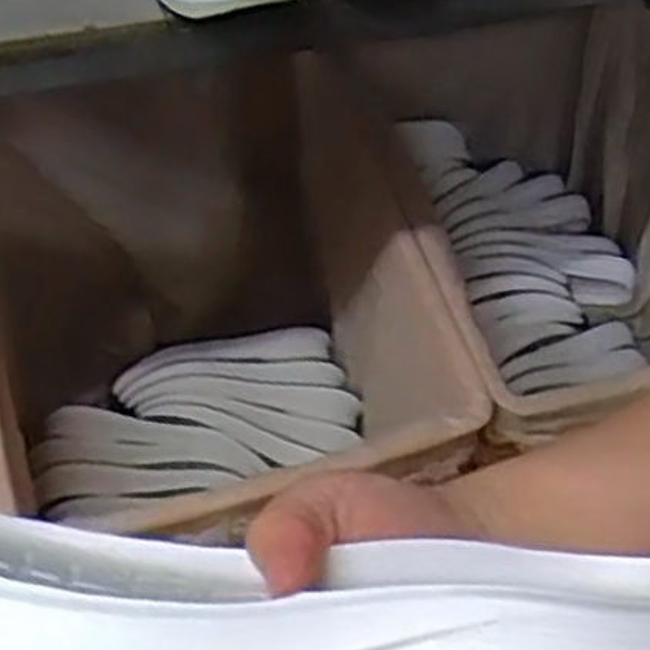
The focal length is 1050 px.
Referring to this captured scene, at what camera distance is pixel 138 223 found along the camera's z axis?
4.144 ft

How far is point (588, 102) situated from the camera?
4.631ft

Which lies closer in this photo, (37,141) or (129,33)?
(129,33)

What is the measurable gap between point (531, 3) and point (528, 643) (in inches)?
23.79

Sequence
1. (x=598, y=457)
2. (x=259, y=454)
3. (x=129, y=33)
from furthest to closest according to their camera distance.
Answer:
(x=259, y=454)
(x=129, y=33)
(x=598, y=457)

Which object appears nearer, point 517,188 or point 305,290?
point 305,290

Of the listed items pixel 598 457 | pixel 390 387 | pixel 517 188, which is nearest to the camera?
pixel 598 457

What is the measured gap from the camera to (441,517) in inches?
13.99

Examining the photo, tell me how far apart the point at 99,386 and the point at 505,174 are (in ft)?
2.211

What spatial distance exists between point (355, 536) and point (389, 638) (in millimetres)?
80

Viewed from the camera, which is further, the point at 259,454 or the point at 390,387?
the point at 259,454

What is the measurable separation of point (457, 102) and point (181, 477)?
0.625m

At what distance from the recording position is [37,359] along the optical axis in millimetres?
1337

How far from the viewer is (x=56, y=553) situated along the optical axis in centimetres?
33.5

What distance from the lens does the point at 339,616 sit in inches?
10.08

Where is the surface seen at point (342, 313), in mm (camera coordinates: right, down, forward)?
(23, -15, 1370)

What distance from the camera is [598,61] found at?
131.9 cm

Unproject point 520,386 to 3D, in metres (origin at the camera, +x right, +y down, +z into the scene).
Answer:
(0.262, 0.081, 1.411)

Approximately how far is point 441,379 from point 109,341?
50.8cm

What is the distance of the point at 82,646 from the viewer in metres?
0.242

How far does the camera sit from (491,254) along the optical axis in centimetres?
145.1

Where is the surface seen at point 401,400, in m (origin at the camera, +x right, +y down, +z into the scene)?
(0.083, 0.080, 1.139)

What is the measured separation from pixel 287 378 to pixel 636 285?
0.514 metres
